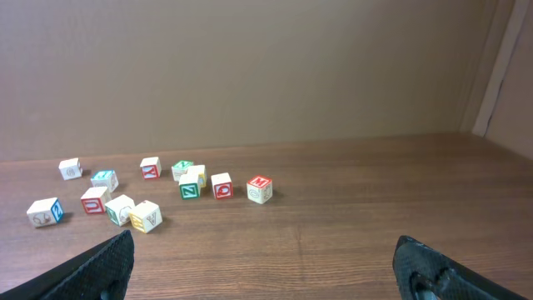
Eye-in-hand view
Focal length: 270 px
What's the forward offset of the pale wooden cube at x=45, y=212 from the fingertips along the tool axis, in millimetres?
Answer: 244
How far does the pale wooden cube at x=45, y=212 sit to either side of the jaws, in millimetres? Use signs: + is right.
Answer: -322
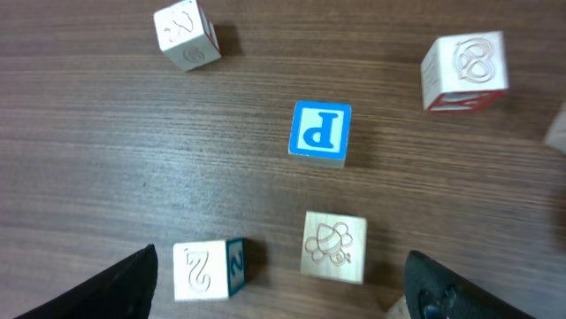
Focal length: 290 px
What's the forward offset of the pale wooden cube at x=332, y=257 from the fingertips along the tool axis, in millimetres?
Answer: 35
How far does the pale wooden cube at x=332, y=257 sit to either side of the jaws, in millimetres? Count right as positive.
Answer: 25
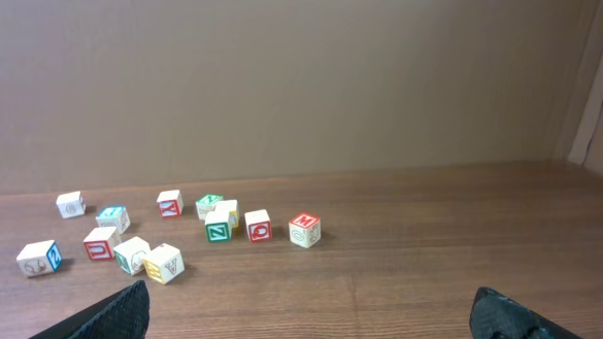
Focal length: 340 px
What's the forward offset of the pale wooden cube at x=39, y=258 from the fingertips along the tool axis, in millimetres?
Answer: 244
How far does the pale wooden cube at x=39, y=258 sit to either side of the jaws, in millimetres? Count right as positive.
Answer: -322
